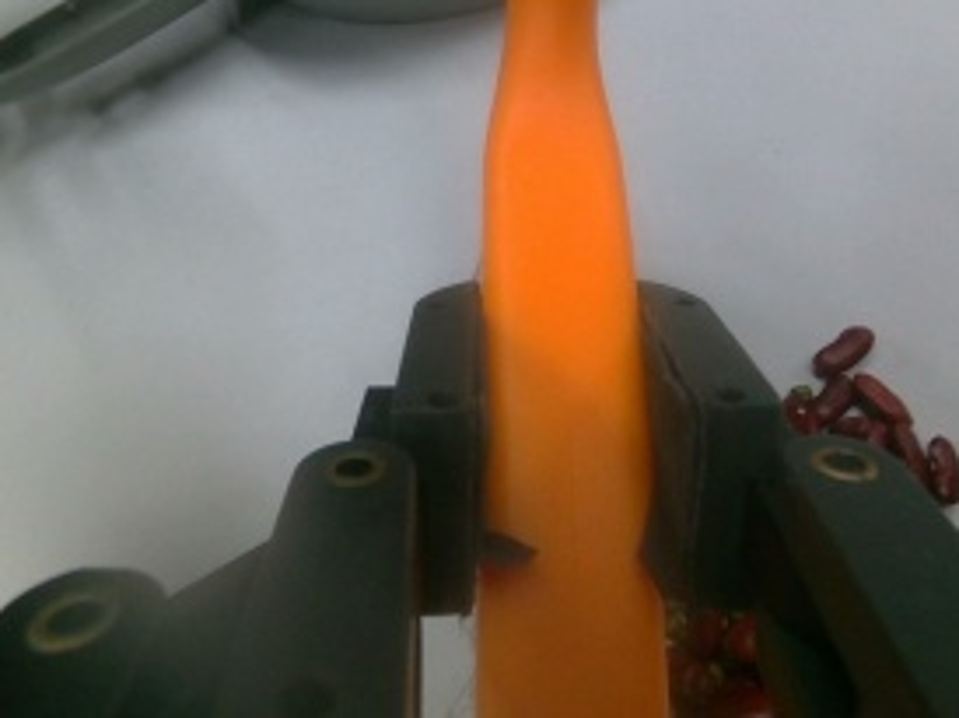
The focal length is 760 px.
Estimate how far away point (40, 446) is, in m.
0.225
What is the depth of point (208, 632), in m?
0.060
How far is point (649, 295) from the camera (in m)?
0.102
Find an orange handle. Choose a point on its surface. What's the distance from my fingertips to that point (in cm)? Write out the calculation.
Where the fingertips would meet: at (549, 344), depth ≈ 11.2 cm
Orange handle: at (568, 607), depth ≈ 7.7 cm
Ahead = object depth - fingertip depth = 7.7 - 11.2 = -3.5 cm
Right of the fingertips ≈ -0.1 cm
Down from the fingertips ≈ 2.5 cm
Total distance = √(ahead² + right² + down²) = √((-3.5)² + (-0.1)² + 2.5²) = 4.3 cm
